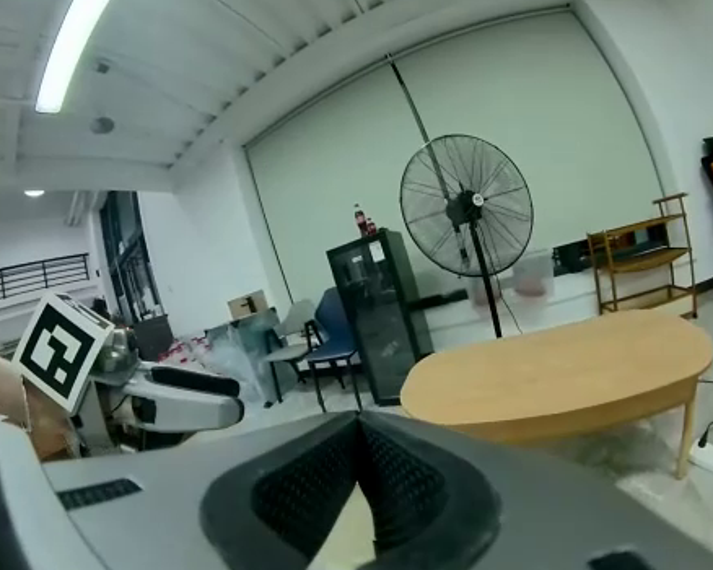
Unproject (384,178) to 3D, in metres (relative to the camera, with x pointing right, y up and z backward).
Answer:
(0.234, 0.890, -1.956)

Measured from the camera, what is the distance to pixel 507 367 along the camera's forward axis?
0.691 meters

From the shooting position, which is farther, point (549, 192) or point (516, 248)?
point (549, 192)

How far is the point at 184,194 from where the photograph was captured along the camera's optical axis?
106.28 inches

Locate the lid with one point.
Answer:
[336,561]

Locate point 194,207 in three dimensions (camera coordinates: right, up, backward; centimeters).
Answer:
(-197.6, 95.8, -265.0)

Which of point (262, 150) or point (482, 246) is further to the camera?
point (262, 150)

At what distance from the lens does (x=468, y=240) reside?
130.2cm

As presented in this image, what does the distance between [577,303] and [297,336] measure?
7.694ft

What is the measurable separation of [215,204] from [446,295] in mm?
2572

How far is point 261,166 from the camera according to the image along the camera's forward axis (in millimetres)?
2414

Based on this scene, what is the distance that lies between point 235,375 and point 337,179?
6.581 feet

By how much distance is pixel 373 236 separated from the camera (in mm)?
1315

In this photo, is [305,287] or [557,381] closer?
[557,381]

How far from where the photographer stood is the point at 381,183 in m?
1.972

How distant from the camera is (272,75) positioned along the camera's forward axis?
73.67 inches

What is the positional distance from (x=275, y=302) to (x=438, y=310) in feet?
5.095

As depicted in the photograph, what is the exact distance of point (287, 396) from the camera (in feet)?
6.841
